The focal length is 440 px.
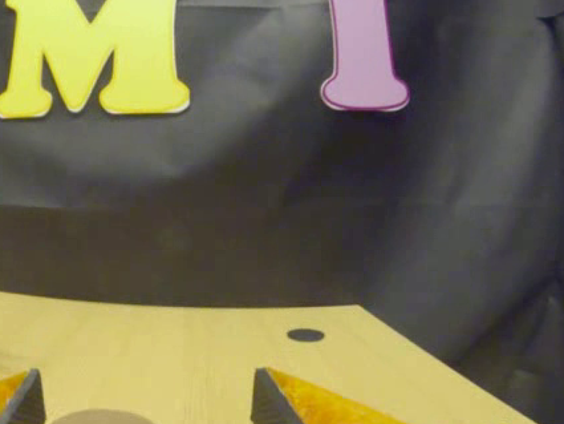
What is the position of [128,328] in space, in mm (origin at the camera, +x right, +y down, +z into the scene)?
(-212, 195, 563)

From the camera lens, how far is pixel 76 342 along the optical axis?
0.485 metres

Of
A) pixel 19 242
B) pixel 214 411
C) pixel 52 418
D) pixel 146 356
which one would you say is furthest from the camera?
pixel 19 242

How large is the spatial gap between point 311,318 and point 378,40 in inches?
20.08

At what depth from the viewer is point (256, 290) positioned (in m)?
0.718

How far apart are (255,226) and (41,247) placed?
0.371 m

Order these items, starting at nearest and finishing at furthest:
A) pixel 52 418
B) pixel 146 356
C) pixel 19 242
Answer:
pixel 52 418
pixel 146 356
pixel 19 242

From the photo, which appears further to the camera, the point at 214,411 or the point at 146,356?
the point at 146,356

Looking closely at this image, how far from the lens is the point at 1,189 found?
2.016 feet

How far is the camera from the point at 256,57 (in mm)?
640

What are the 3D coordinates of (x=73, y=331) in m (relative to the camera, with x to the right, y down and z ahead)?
(-0.280, 0.197, 0.522)

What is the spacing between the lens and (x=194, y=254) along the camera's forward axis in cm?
69.1

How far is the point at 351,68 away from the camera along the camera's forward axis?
0.629 meters

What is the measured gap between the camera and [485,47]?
0.653 m

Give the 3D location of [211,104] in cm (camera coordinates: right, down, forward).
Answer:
(-10.7, -19.3, 64.7)

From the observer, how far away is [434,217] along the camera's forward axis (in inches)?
27.30

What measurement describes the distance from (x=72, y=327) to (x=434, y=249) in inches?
23.35

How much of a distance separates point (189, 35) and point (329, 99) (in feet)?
0.857

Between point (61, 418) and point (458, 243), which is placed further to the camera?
point (458, 243)

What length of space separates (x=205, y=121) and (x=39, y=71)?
0.327m

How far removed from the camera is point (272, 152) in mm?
662

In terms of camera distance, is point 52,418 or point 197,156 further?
point 197,156

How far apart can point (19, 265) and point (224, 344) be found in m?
0.410
